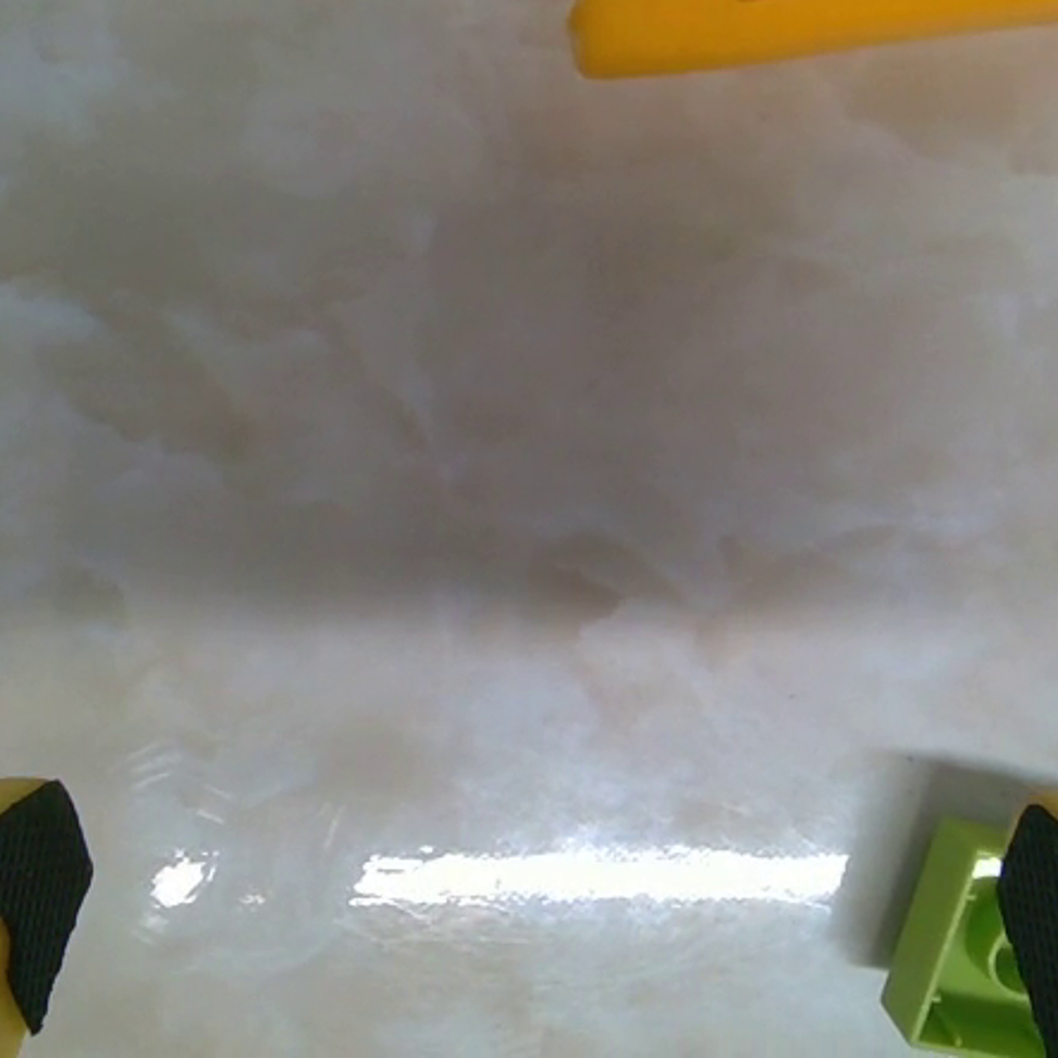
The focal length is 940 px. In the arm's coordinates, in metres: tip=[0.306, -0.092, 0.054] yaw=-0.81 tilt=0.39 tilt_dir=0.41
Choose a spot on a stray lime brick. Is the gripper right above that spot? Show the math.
Stray lime brick: pixel (954, 963)
Going straight down, the gripper lands at: (497, 701)
Error right in the picture ~ 0.069 m
Error up in the picture ~ -0.041 m
Picture right, in the arm's axes = (cos(yaw), sin(yaw)) = (cos(-0.81), sin(-0.81)) = (0.689, -0.724)
Picture up, in the arm's axes = (-sin(yaw), cos(yaw)) = (0.724, 0.689)
Move = error right * picture right + error up * picture up = 0.069 * (0.689, -0.724) + (-0.041) * (0.724, 0.689) = (0.018, -0.078) m
Goal = tip + move = (0.306, -0.092) + (0.018, -0.078) = (0.324, -0.170) m
Distance to move = sqrt(0.018**2 + (-0.078)**2) = 0.080 m
Lined up (within 0.02 m)? 0.080 >= 0.02, so no
